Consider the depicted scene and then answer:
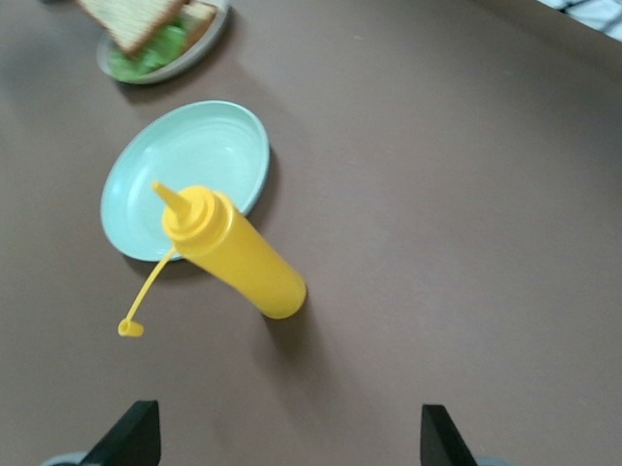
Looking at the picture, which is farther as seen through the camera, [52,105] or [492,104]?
[52,105]

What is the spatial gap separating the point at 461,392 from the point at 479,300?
71mm

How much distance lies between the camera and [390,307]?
35.5cm

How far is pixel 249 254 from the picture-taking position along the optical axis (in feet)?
1.02

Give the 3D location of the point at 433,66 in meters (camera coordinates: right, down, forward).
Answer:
(0.126, -0.171, 0.460)

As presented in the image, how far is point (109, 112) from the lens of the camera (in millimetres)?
617

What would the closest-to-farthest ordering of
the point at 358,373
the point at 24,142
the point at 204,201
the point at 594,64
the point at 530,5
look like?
the point at 204,201 → the point at 358,373 → the point at 594,64 → the point at 530,5 → the point at 24,142

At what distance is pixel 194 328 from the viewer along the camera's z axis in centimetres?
40.9

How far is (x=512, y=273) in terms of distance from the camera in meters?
0.34

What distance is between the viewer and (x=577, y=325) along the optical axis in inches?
11.94

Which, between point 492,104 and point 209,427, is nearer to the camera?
point 209,427

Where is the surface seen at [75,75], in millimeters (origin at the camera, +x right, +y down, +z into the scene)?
(-356, -238, 690)

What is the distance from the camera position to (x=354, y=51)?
0.51 meters

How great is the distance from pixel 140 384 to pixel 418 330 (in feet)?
0.83

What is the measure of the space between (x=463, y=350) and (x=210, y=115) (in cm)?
36.9

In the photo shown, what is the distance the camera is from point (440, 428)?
4.88 inches

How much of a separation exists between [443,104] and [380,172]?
9.4 centimetres

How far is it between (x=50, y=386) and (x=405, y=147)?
0.41 metres

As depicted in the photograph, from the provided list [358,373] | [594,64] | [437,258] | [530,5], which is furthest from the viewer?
[530,5]

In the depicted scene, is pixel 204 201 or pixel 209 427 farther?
pixel 209 427

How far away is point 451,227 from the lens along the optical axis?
0.37m

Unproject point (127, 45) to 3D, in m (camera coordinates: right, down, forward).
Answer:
(-0.232, -0.238, 0.579)

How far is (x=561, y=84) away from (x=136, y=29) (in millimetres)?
496
